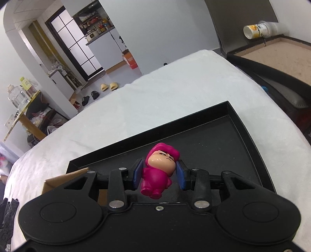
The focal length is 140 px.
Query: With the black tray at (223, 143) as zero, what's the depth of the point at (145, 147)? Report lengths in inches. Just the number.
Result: 2.5
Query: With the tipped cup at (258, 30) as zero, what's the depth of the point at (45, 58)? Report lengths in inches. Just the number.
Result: 62.9
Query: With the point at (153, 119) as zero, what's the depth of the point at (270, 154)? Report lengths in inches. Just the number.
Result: -6.3
